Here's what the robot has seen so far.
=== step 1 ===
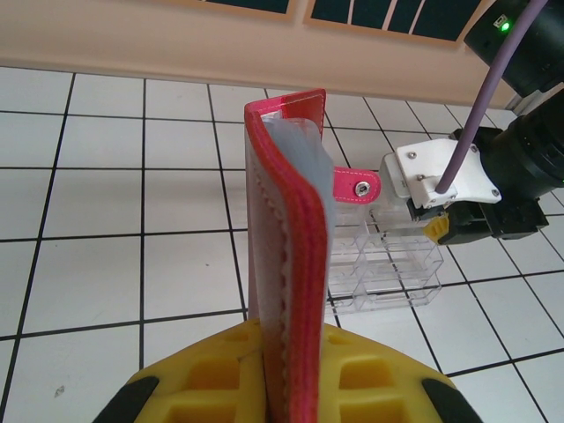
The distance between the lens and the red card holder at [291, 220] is 0.048 m.
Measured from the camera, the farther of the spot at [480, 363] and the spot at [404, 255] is the spot at [404, 255].
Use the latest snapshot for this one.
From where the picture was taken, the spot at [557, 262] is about 0.521 m away.
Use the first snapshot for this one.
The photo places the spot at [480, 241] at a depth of 0.508 m.
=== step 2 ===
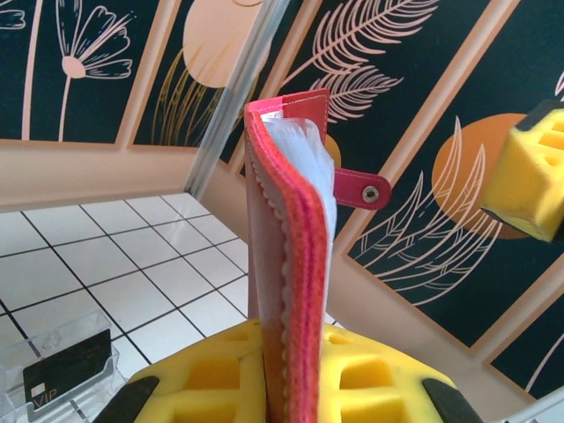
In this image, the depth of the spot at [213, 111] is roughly 0.882 m.
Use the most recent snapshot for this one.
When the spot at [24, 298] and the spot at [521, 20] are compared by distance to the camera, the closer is the spot at [24, 298].
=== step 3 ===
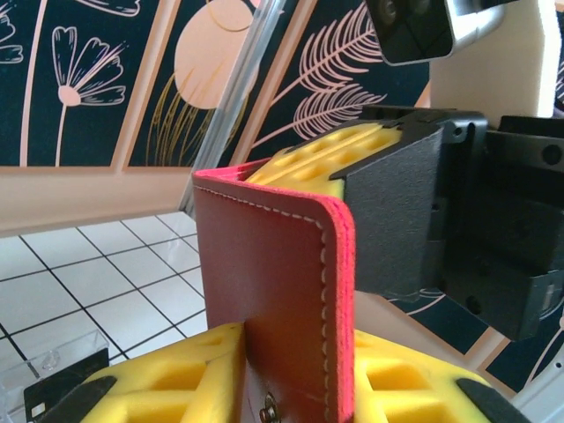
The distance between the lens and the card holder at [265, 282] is 0.080 m.
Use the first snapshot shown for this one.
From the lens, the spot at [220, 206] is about 0.436 m away.
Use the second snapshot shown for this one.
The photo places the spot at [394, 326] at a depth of 0.765 m.
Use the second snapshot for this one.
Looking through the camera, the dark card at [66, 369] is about 0.339 m away.
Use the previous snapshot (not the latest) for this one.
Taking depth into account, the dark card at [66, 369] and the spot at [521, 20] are 0.827 m apart.
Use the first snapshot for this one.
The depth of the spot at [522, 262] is 0.503 m.
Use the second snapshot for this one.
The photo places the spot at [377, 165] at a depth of 0.745 m.
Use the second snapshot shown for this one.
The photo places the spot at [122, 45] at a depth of 0.597 m.
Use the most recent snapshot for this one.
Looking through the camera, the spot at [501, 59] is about 0.118 m away.
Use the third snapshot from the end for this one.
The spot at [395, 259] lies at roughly 0.451 m from the camera.
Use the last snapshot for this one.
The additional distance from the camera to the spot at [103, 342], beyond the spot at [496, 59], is 0.375 m.
